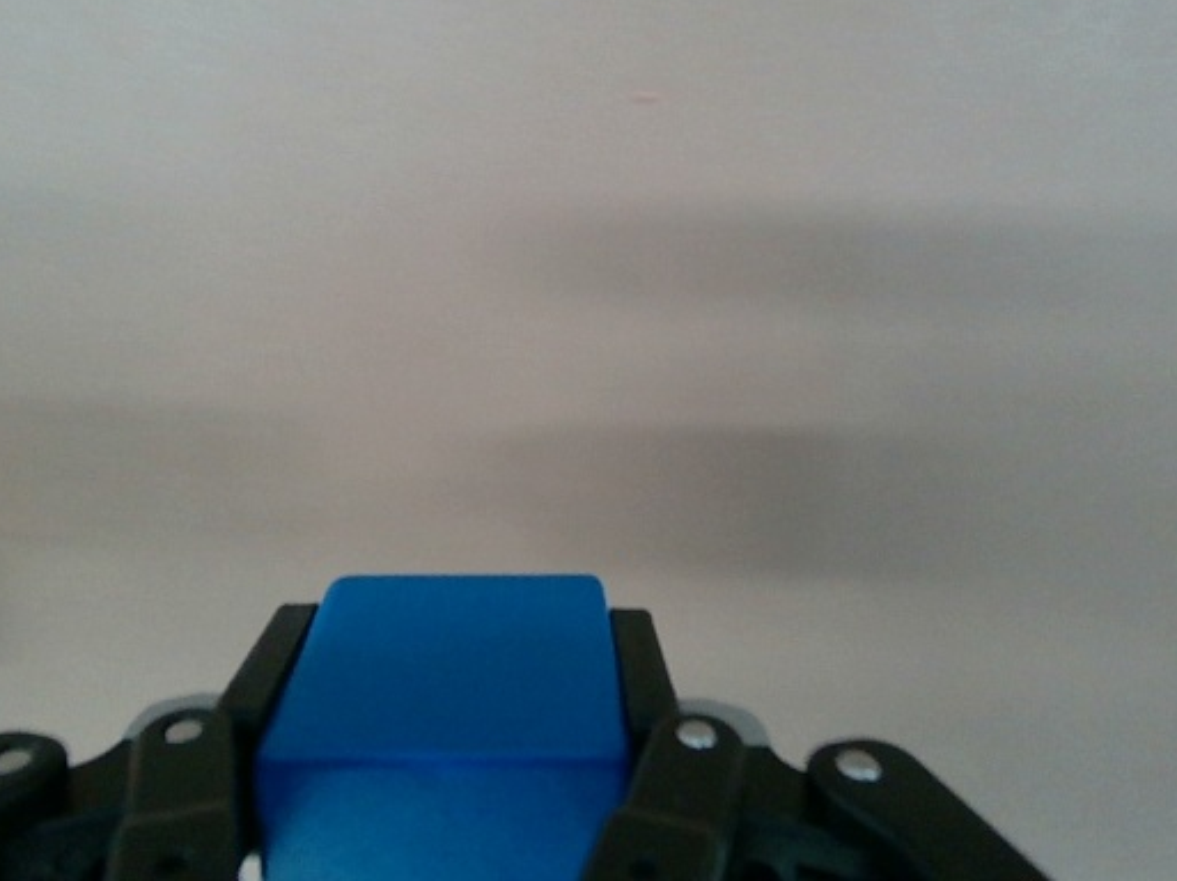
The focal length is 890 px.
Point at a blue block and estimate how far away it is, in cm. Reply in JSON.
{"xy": [448, 700], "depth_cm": 12.5}
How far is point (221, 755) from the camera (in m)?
0.111
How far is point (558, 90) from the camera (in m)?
0.303
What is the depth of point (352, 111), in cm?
30.8
